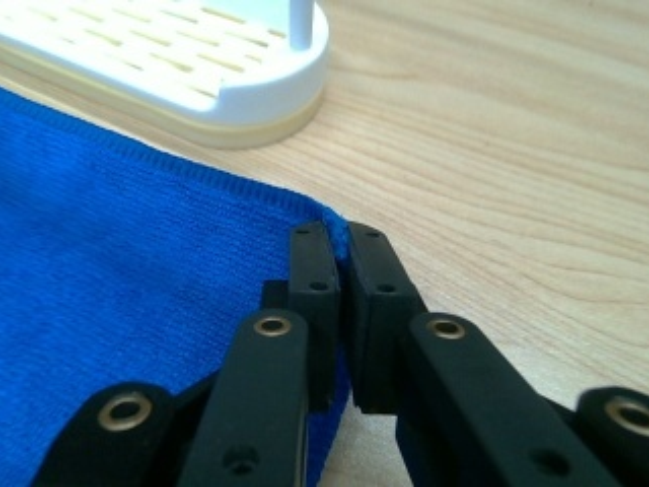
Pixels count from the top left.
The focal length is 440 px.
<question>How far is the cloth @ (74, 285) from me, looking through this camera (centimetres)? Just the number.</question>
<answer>10.3</answer>
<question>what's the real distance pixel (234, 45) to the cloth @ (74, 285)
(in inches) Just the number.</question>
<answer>4.3</answer>
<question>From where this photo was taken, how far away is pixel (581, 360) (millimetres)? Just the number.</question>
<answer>123</answer>
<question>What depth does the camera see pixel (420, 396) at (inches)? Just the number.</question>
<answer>2.6</answer>
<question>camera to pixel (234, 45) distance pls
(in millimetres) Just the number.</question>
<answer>166</answer>
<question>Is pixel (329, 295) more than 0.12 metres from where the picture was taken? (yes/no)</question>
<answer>No</answer>
